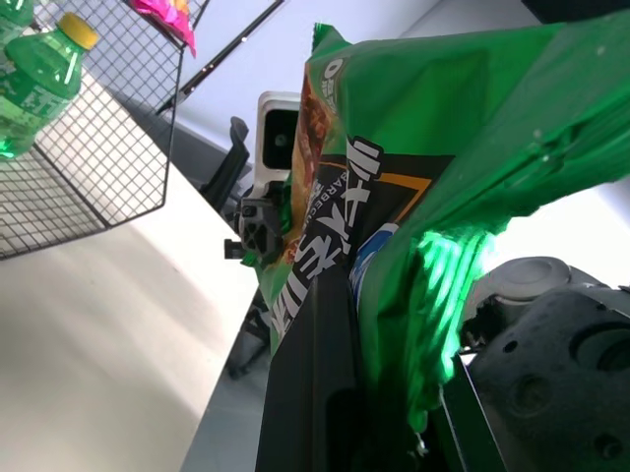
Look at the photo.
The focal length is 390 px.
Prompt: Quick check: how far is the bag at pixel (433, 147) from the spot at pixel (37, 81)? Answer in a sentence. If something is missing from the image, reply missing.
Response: The distance from the bag at pixel (433, 147) to the spot at pixel (37, 81) is 37.2 cm.

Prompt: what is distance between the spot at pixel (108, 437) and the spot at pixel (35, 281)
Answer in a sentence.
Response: The distance of the spot at pixel (108, 437) from the spot at pixel (35, 281) is about 14.2 cm.

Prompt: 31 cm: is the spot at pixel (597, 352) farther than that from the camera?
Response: No

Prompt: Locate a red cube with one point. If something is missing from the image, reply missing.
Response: missing

